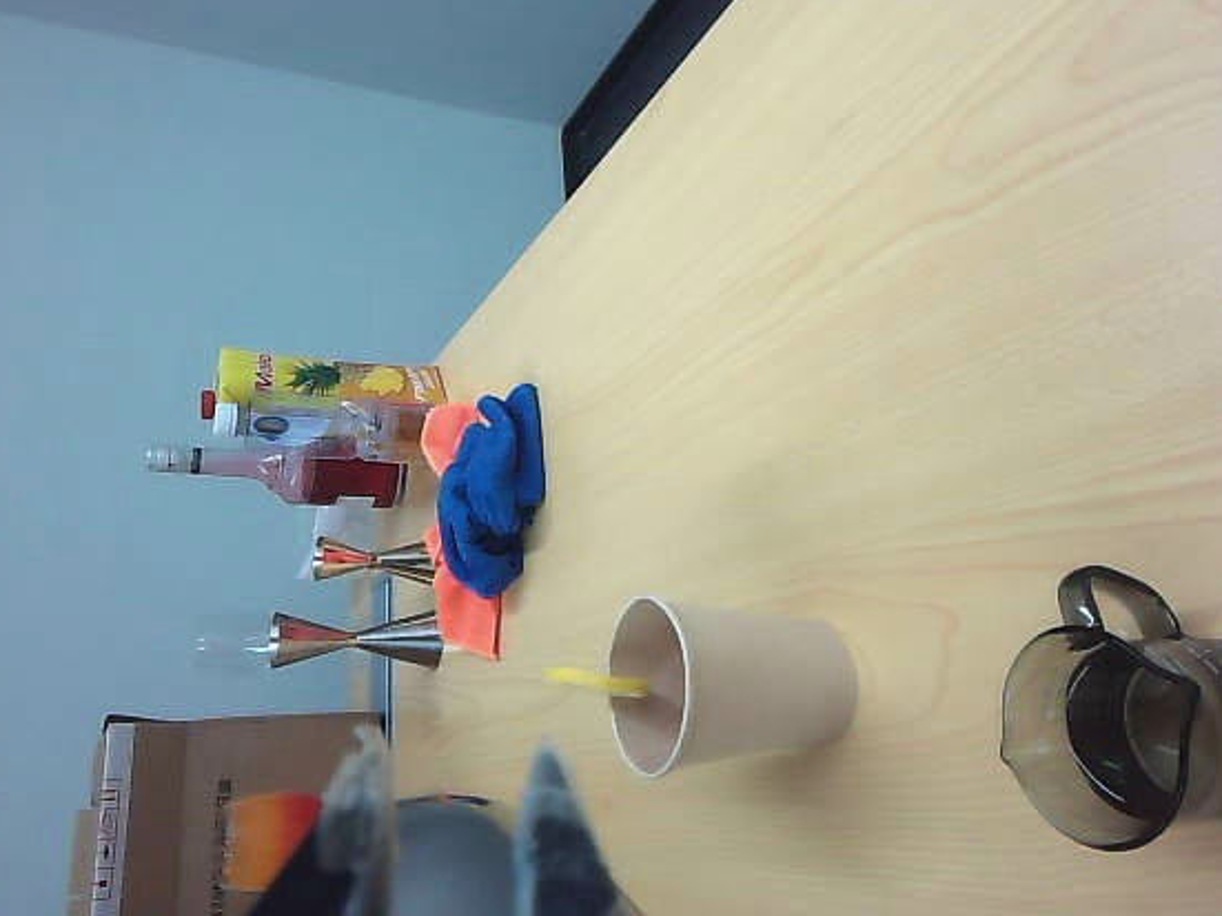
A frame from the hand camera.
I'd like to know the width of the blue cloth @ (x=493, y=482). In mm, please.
88 millimetres wide.
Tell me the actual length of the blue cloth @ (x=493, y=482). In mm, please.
Looks like 173 millimetres.
